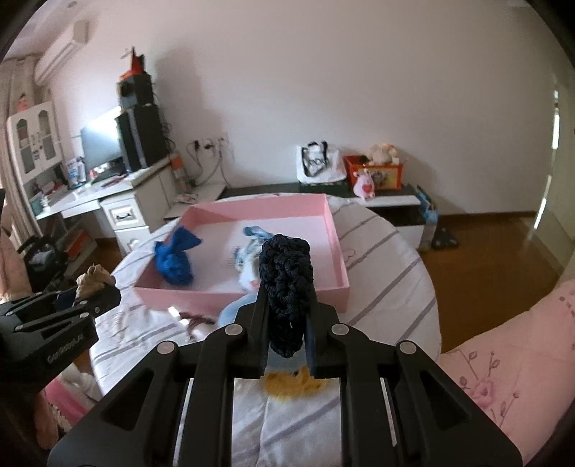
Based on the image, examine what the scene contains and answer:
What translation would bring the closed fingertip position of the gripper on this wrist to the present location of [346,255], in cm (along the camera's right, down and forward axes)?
(9.9, 0.4, 22.1)

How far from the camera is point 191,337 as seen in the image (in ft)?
0.763

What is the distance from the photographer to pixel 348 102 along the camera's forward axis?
1.226 metres

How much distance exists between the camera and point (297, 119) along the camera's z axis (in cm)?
130.2

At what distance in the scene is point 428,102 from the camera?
115.5 centimetres

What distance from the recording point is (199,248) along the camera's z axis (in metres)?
0.413

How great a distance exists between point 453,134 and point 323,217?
166.2cm

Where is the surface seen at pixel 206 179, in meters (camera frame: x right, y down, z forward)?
(-0.574, -0.378, 1.525)

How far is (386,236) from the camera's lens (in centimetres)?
37.8

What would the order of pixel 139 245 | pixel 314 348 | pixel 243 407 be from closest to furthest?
pixel 314 348 < pixel 243 407 < pixel 139 245

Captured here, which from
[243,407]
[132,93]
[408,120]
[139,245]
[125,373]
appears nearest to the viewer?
[243,407]

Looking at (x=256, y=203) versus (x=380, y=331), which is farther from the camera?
(x=256, y=203)

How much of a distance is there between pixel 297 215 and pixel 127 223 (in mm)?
1153

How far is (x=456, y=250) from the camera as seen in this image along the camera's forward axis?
53.99 inches

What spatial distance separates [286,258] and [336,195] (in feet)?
4.017

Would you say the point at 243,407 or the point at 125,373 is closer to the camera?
the point at 243,407

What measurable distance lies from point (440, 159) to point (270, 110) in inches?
53.24

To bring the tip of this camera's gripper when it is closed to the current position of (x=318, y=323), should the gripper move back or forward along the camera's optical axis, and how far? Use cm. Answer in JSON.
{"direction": "back", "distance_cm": 4.9}

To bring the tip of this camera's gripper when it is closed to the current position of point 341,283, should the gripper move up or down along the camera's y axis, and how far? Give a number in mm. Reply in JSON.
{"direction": "down", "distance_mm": 30}

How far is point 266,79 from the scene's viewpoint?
3.800ft

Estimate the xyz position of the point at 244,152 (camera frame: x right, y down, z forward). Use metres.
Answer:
(-0.275, -0.532, 1.427)

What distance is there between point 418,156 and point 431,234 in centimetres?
59.5

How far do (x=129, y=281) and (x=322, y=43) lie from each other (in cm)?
153.4

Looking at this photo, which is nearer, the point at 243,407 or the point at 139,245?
the point at 243,407

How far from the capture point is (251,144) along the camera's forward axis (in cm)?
139.6

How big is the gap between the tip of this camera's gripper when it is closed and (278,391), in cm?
11.5

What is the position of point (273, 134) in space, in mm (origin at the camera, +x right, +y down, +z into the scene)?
(-77, -632, 1363)
